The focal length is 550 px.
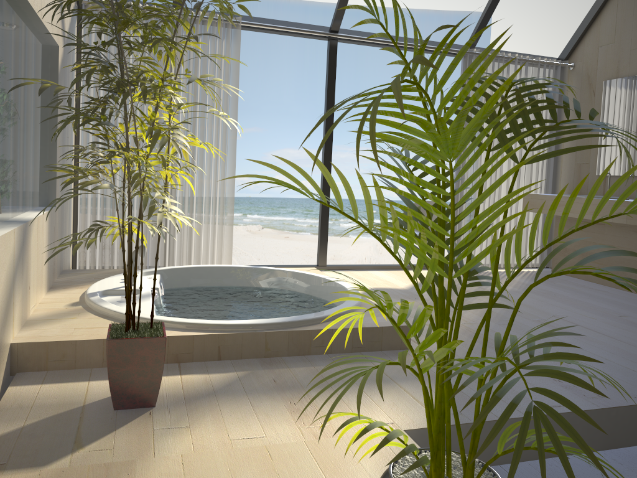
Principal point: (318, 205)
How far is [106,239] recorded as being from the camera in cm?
428

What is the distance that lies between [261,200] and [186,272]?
11.3 metres

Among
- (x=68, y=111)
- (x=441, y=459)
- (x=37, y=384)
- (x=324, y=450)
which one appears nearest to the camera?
(x=441, y=459)

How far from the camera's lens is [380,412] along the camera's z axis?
204 centimetres

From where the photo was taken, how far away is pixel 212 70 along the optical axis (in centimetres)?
444

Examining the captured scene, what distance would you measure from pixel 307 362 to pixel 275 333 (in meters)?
0.20

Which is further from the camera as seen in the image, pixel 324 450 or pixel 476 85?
pixel 476 85

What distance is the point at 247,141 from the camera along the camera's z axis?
49.1ft

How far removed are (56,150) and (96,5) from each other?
4.74ft

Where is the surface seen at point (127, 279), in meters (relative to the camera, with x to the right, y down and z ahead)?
(-0.72, 0.27, 2.06)

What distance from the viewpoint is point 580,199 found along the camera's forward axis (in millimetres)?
4651

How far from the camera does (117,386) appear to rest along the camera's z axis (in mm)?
1935

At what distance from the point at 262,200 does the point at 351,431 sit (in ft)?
44.0

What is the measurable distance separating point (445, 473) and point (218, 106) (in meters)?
3.71

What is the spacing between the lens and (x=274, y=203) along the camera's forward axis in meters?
15.2

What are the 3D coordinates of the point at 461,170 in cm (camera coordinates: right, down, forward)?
(23, -6, 90)

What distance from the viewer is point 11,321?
88.5 inches

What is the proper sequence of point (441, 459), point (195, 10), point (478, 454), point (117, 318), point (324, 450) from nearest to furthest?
point (478, 454)
point (441, 459)
point (324, 450)
point (117, 318)
point (195, 10)

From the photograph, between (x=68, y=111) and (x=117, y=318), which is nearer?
(x=117, y=318)

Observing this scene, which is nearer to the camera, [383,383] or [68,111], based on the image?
[383,383]

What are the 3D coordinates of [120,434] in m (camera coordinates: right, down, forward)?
(-0.64, 0.74, 1.79)

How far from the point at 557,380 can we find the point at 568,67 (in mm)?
3974

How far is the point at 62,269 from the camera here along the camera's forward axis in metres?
3.75
